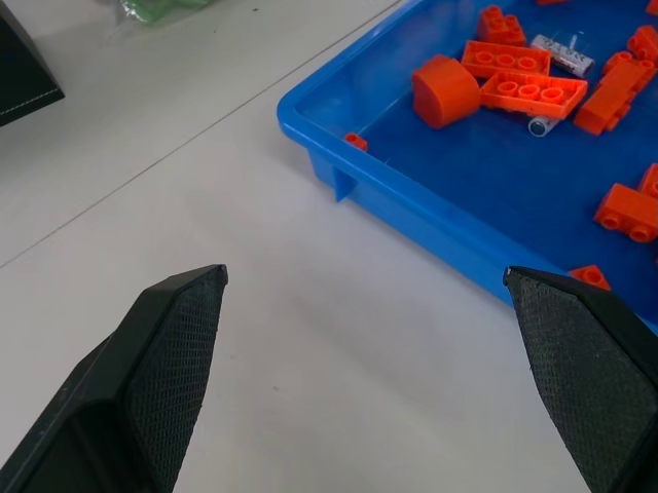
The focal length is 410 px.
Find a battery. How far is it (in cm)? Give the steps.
Position in the image: (562, 54)
Endpoints: (532, 40), (587, 69)
Size in pixels = √((587 - 532)² + (69 - 40)²) = 62 px
Physical size ≈ 4.4 cm
Depth = focal length · physical size / size in pixels = 410 · 4.4 / 62 = 29.1 cm
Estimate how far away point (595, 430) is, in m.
0.068
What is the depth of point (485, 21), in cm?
30.6
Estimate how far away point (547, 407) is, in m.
0.083
